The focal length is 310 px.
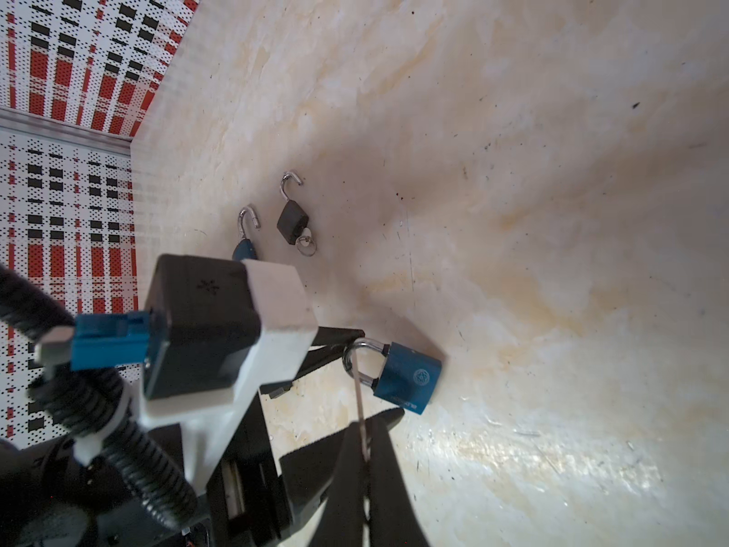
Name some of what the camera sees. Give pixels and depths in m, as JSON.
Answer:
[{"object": "black padlock", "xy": [292, 221], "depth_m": 0.291}, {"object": "blue padlock", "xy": [411, 379], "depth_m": 0.197}]

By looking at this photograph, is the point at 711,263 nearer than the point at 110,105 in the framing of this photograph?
Yes

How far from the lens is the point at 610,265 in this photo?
0.479 ft

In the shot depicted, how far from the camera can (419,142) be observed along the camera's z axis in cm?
21.3

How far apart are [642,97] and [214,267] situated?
7.49 inches

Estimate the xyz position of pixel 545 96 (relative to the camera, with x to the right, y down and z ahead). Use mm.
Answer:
(96, -88, 162)

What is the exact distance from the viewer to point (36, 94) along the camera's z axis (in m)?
0.621

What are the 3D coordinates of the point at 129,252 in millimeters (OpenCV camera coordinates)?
(-598, -50, 771)

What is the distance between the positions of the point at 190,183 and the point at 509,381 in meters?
0.524

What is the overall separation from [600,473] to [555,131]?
0.160 meters

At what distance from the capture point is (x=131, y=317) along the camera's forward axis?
0.273 ft

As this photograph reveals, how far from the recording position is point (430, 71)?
20.7 centimetres

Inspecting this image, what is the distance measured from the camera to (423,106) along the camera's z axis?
0.690 feet

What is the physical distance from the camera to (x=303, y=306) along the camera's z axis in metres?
0.103

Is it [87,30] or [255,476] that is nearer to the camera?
[255,476]

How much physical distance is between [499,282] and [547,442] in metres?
0.082

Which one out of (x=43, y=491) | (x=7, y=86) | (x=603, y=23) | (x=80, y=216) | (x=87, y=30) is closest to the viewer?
(x=43, y=491)

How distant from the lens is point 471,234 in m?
0.190
